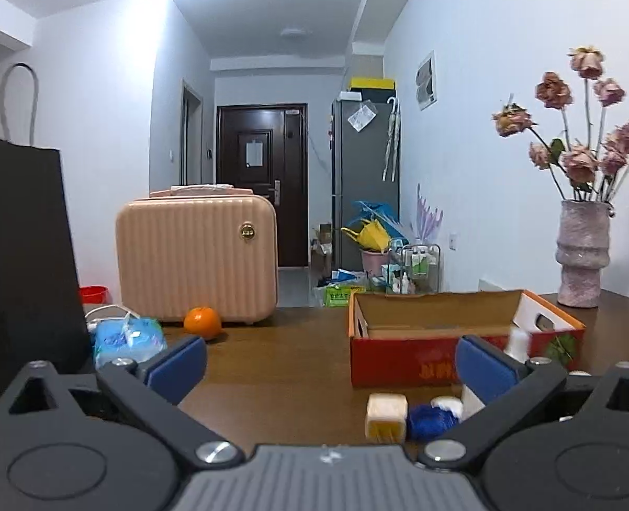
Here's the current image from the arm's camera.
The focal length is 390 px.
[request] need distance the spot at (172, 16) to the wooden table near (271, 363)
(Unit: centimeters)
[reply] My estimate is 340.4 centimeters.
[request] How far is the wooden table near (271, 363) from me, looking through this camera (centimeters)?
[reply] Roughly 55.9 centimeters.
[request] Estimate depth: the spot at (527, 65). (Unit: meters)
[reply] Estimated at 1.197 meters.
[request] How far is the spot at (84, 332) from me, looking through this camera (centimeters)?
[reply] Its depth is about 53.8 centimeters.
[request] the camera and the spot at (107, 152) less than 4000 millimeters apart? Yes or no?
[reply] Yes.
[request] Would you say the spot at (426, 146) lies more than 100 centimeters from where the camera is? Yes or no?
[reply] Yes.
